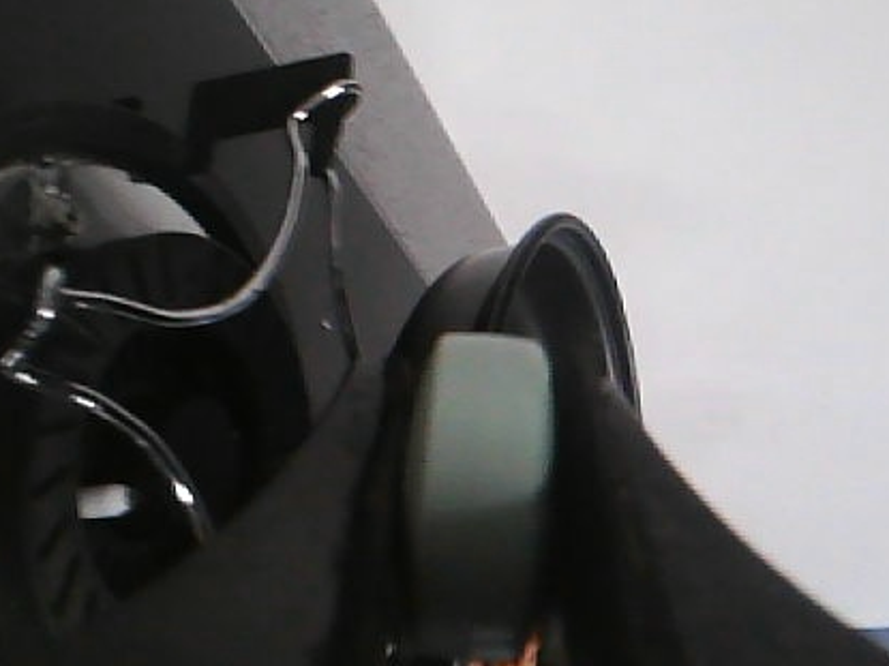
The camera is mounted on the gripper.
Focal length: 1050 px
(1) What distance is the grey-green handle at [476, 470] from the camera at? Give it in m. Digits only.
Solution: 0.103
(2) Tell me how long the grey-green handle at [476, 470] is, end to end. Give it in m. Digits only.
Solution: 0.033
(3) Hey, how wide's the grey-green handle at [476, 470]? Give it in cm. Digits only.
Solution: 1.4
